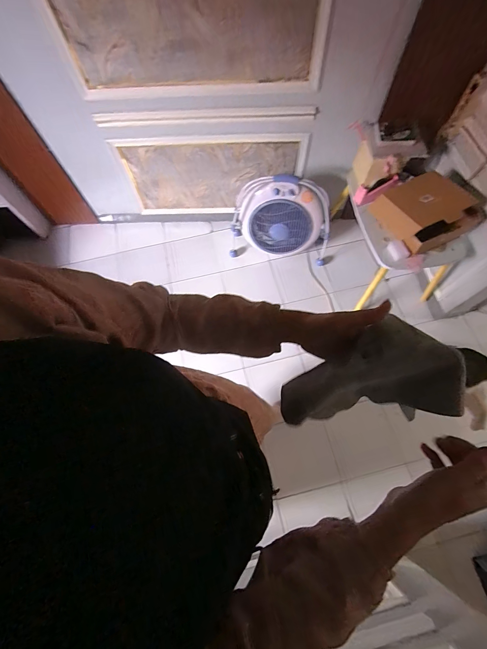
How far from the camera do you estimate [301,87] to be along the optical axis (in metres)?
1.217

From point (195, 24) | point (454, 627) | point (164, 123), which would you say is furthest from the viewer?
point (164, 123)

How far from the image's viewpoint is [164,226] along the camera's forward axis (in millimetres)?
2051

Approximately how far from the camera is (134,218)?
2.009 metres

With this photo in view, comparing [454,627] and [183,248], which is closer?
[454,627]

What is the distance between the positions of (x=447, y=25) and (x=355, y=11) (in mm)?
331

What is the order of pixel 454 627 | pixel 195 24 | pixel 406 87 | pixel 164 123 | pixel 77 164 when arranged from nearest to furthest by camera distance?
pixel 454 627 → pixel 195 24 → pixel 406 87 → pixel 164 123 → pixel 77 164

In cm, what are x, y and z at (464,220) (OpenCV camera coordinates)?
(86.8, -41.1, 112.6)

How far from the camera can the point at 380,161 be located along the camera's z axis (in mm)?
1205

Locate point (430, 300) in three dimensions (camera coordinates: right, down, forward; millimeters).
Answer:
(1020, -133, 1561)

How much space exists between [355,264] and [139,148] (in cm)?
137.3

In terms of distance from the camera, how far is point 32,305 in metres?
0.189

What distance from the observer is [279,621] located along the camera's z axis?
0.291 meters

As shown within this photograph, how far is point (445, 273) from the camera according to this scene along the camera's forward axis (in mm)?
1445

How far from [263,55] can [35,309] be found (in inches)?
56.57

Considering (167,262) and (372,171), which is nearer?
(372,171)

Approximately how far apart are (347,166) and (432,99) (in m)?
0.404

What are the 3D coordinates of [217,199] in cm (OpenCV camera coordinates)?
(-16.3, -79.2, 181.2)

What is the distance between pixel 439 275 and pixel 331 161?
2.667ft

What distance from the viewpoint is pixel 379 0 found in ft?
3.127

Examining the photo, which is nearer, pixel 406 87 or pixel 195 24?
pixel 195 24

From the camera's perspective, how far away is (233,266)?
1838mm

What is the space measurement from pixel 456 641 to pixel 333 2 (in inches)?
68.05
